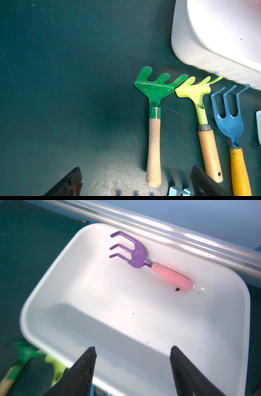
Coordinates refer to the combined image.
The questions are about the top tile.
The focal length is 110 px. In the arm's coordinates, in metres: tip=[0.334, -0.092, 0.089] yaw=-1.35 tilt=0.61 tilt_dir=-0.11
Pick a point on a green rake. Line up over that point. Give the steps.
Green rake: at (154, 91)
Going straight down, the gripper lands at: (125, 141)
Gap right in the picture: about 0.048 m
Gap up in the picture: about 0.075 m
Picture right, in the arm's axes = (cos(yaw), sin(yaw)) = (cos(-1.35), sin(-1.35)) = (0.219, -0.976)
Picture up, in the arm's axes = (-sin(yaw), cos(yaw)) = (0.976, 0.219)
Move = gap right * picture right + gap up * picture up = 0.048 * (0.219, -0.976) + 0.075 * (0.976, 0.219) = (0.084, -0.030) m
New position = tip + move = (0.334, -0.092) + (0.084, -0.030) = (0.418, -0.122) m
Distance to move = sqrt(0.084^2 + (-0.030)^2) = 0.089 m
Lined up already (within 0.02 m)? 0.089 >= 0.02, so no
